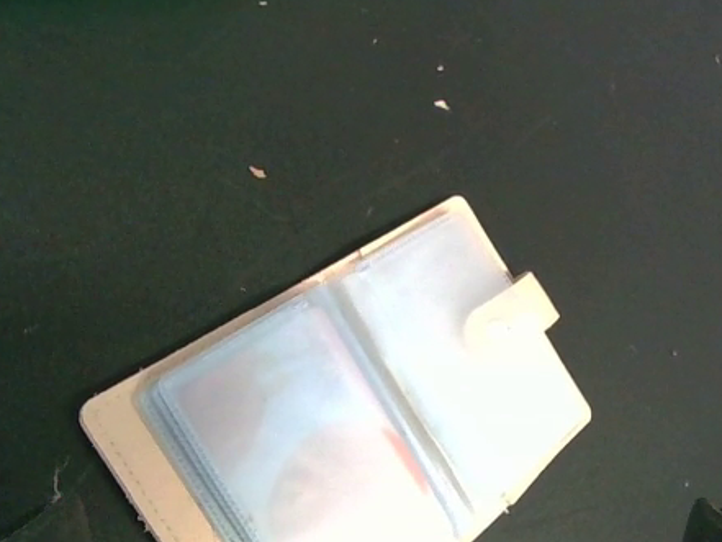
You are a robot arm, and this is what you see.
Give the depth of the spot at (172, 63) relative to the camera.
21.4cm
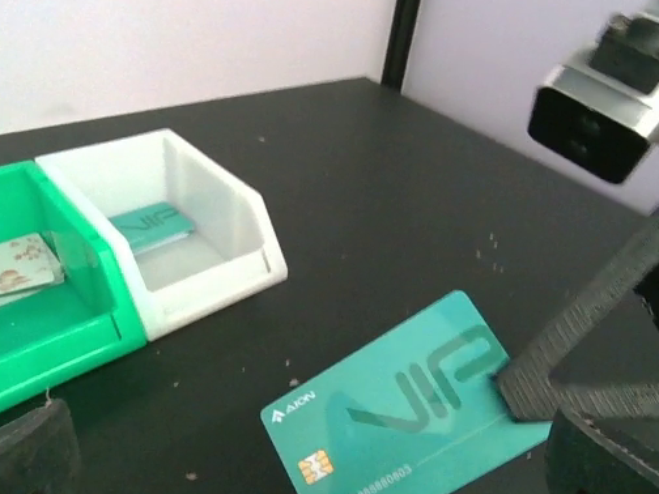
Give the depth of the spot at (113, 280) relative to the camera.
31.8cm
